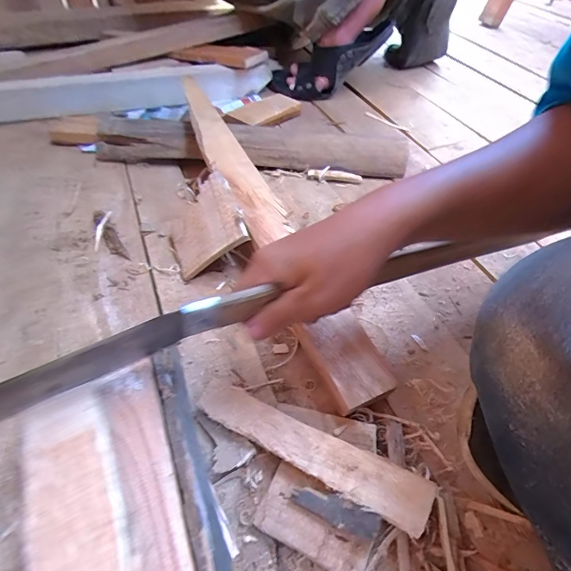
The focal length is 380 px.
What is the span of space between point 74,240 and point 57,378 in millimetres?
255

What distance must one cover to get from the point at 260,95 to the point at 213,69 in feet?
0.307

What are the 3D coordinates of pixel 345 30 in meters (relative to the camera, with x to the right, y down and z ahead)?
(0.099, -0.420, 0.623)

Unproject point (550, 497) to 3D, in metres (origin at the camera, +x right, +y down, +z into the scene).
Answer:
(0.105, 0.084, 0.149)

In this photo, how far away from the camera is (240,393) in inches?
11.58

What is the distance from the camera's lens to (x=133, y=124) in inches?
21.41

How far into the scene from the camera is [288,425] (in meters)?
0.275

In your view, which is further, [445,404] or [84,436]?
[445,404]

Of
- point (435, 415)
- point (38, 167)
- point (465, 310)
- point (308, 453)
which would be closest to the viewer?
point (308, 453)

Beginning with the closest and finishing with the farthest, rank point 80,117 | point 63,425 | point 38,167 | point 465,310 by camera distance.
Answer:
point 63,425
point 465,310
point 38,167
point 80,117

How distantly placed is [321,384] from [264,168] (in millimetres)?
321

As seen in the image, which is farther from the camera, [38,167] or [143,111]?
[143,111]

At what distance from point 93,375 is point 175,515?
97 mm

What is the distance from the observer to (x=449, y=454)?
0.285m

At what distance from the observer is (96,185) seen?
0.505 m

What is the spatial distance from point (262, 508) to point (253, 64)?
0.676 meters

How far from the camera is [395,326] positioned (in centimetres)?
36.2

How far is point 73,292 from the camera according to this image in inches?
14.92

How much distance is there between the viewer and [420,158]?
0.564 meters

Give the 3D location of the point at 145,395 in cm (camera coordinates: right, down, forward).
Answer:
(-8.8, 7.0, 23.8)

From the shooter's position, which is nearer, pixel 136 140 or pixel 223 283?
pixel 223 283

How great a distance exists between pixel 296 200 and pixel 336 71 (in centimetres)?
31.2

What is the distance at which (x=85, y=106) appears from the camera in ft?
2.043
